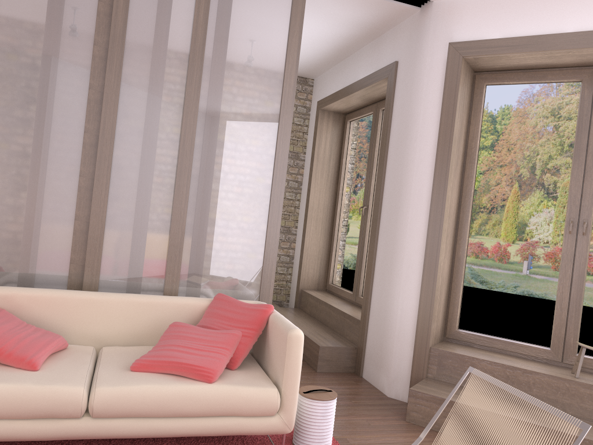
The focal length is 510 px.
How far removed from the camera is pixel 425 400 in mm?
3636

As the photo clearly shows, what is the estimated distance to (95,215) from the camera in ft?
11.5

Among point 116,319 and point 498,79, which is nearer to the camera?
point 116,319

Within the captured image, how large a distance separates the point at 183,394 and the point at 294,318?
321 cm

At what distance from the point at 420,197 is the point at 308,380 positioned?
1.81m

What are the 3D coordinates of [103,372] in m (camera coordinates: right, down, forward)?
(-1.03, 0.80, 2.75)

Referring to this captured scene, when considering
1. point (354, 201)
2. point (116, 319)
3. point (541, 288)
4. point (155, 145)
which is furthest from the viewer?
point (354, 201)

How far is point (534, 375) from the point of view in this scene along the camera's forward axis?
11.9 feet

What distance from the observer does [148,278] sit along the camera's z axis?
12.0ft

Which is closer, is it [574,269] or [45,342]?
[45,342]

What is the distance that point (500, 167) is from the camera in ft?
13.7

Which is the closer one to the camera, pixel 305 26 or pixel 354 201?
pixel 305 26

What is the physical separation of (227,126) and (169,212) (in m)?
0.75

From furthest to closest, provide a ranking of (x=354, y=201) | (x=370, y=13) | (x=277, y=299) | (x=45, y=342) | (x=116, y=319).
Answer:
1. (x=277, y=299)
2. (x=354, y=201)
3. (x=370, y=13)
4. (x=116, y=319)
5. (x=45, y=342)

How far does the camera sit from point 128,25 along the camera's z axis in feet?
11.6

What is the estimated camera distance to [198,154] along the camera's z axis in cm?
367

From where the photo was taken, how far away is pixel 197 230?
12.1 ft

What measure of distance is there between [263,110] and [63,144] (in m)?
1.40

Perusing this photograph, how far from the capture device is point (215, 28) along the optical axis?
366cm

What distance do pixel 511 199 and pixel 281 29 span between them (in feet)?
7.35

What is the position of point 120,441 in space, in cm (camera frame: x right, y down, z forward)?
(-99, 123, 288)

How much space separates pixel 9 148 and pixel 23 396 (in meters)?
1.73

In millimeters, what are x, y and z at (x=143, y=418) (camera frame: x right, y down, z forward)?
(-780, 1002, 2625)
